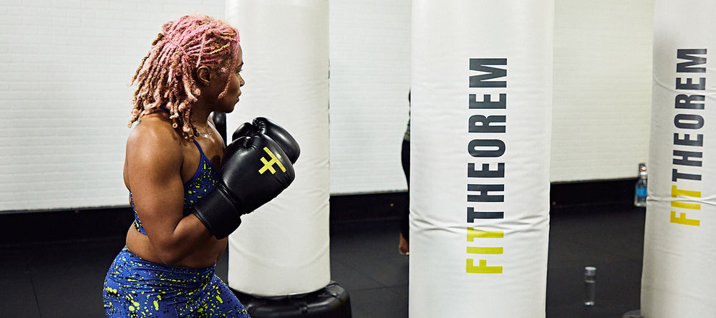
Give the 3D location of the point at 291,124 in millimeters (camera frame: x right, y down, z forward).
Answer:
(-310, -162, 2877)

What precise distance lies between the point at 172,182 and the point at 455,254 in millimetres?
972

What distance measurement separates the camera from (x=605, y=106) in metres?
7.30

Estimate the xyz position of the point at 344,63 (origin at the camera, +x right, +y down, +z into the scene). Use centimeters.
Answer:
(-13, -94, 604)

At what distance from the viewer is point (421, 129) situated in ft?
7.04

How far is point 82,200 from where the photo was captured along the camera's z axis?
536 cm

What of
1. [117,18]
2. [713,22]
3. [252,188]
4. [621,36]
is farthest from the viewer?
[621,36]

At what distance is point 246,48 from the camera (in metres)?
2.86

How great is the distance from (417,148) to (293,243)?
1022mm

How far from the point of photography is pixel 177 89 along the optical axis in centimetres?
174

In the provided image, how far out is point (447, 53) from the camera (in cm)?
202

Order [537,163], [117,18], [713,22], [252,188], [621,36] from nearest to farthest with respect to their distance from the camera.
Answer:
[252,188]
[537,163]
[713,22]
[117,18]
[621,36]

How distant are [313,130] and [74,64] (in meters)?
3.20

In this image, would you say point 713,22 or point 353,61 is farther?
point 353,61

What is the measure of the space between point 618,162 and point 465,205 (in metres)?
6.14

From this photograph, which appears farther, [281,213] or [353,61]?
[353,61]

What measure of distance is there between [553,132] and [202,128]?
5822mm

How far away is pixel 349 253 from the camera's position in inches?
200

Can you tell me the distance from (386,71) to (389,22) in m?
0.49

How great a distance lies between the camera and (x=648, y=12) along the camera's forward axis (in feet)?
24.5

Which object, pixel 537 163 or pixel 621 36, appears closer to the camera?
pixel 537 163

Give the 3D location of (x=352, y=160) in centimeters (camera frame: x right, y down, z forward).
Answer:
(-5, 1, 621)

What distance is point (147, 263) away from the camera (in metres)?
1.70
